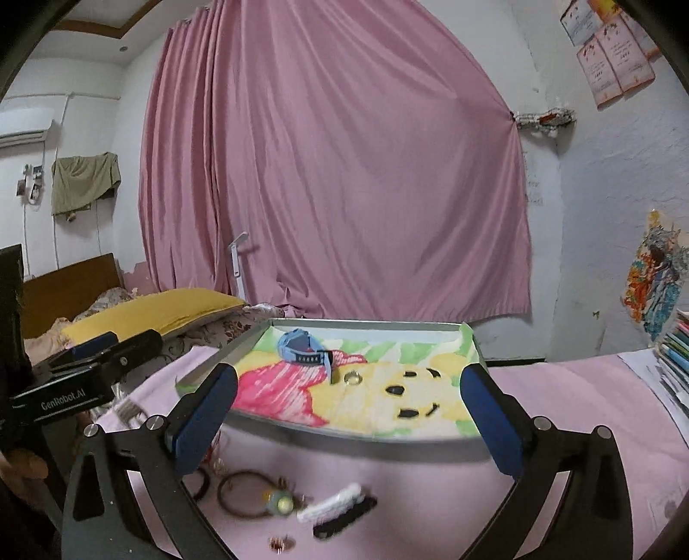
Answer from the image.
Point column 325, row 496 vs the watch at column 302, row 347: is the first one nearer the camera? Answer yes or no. Yes.
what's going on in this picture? a gripper is open over a pink-covered surface with a colorful cartoon tray and some small accessories, in a room with a big pink curtain and a bed off to the left.
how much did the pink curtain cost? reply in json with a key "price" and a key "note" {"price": null, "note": "can't tell the price from a photo"}
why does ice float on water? water expands as it freezes, so ice is less dense than liquid water.
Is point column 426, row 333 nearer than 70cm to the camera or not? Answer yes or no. Yes.
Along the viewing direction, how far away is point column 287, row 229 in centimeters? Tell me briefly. The range from the camera to point column 287, row 229 is 132cm.
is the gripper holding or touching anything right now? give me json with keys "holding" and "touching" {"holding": null, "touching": null}
